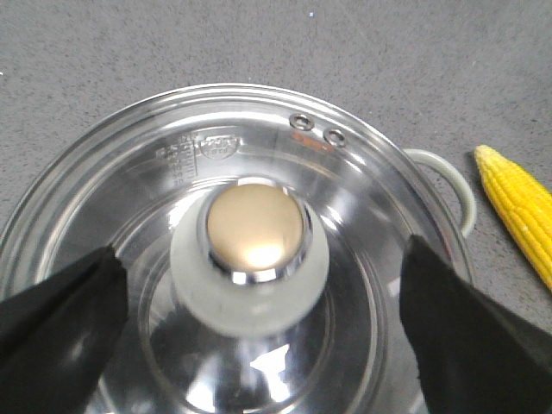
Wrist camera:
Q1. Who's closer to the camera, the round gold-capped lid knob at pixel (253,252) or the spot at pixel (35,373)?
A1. The spot at pixel (35,373).

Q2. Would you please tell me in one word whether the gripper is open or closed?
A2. Open

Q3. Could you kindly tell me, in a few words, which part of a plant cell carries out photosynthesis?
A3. The chloroplast

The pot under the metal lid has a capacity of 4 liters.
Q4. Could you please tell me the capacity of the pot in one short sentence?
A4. The pot has a capacity of 4 liters.

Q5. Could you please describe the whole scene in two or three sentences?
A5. A shiny metal lid with a round, gold-topped knob fills most of the view, with two dark gripper fingers reaching in from the lower corners. A pale looped handle sticks out on the right side, and a yellow corn cob lies near the right edge. Everything rests on a plain grey surface.

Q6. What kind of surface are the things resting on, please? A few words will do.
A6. A plain, speckled grey surface

